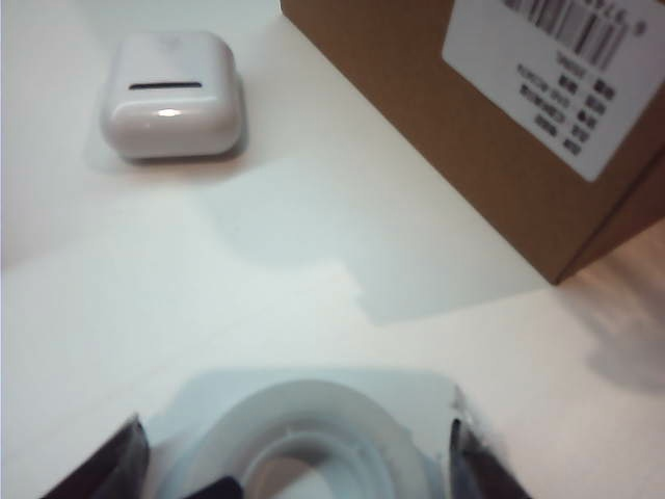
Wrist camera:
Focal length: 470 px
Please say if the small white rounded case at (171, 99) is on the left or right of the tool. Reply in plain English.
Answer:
To reach the small white rounded case, the hand has to go left.
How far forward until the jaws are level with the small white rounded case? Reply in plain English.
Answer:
The axial distance from the jaws to the small white rounded case is 8 centimeters.
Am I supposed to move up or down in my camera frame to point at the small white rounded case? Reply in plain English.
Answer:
The gripper, to aim squarely at the small white rounded case, must move in the image up.
